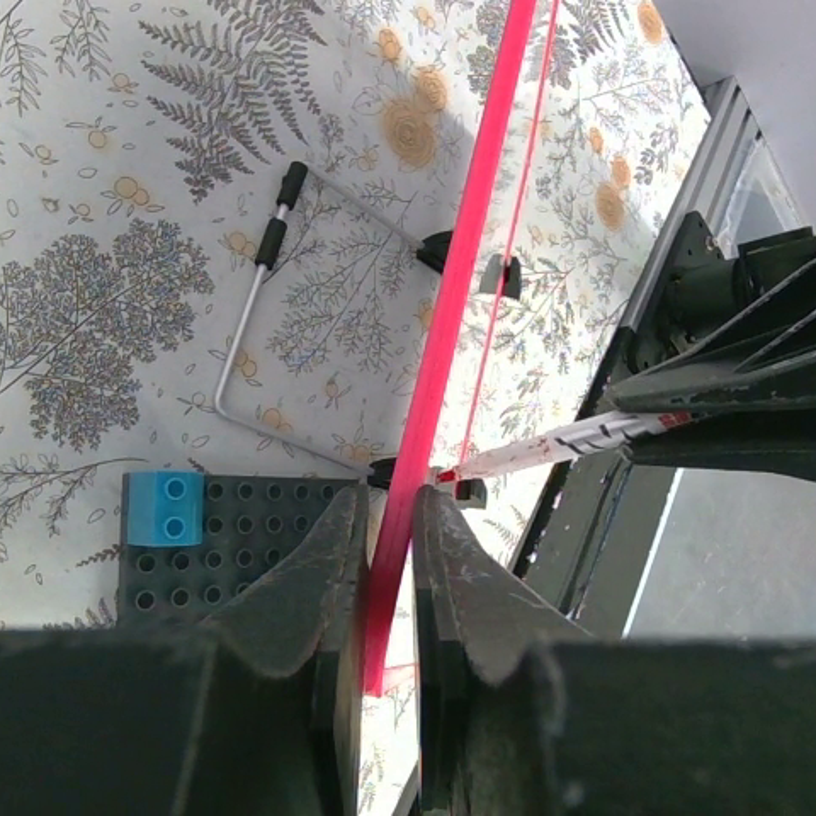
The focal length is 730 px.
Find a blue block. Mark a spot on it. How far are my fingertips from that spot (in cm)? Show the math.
Where the fingertips would meet: pixel (398, 508), depth ≈ 14.9 cm
Blue block: pixel (164, 492), depth ≈ 31.5 cm
Forward = object depth − fingertip depth = 31.5 − 14.9 = 16.6 cm
Right of the fingertips ≈ -10.4 cm
Down from the fingertips ≈ 1.4 cm
Straight-line distance = √(forward² + right² + down²) = √(16.6² + (-10.4)² + 1.4²) = 19.6 cm
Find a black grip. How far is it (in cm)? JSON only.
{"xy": [293, 179], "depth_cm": 40.0}
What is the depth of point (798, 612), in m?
0.777
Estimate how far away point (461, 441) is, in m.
0.473
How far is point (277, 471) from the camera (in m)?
0.383
